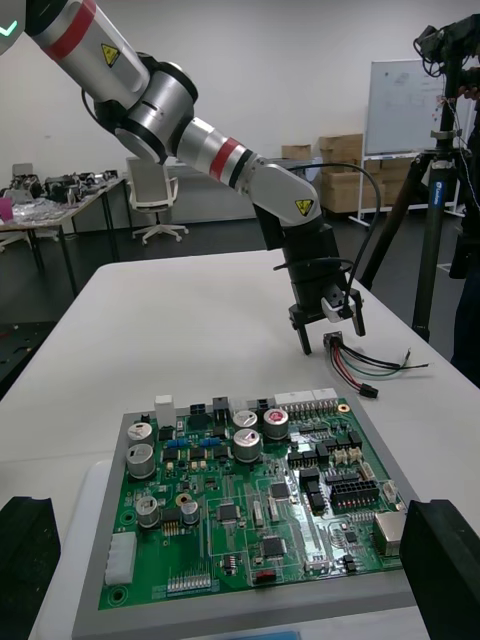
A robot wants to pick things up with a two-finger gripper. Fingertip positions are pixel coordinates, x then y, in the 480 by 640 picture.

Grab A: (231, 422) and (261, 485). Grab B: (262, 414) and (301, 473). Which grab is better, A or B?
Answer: A

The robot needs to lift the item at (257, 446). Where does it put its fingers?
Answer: [[218, 453], [276, 449]]

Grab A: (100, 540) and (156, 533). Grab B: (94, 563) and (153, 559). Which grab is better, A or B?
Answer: B

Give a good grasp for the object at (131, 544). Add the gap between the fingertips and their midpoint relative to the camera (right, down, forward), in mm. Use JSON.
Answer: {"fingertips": [[90, 563], [156, 558]], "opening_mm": 35, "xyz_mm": [-58, 127, 206]}

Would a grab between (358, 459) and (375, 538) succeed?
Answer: No

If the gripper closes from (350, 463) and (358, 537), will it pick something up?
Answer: No

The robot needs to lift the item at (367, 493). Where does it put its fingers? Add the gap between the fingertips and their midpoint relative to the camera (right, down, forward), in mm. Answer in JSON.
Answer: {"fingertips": [[301, 497], [407, 494]], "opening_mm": 63, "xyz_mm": [71, 104, 233]}

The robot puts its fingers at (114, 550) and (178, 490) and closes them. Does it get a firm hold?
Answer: No

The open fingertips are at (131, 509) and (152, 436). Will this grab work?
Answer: No

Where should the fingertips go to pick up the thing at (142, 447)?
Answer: [[113, 476], [171, 458]]

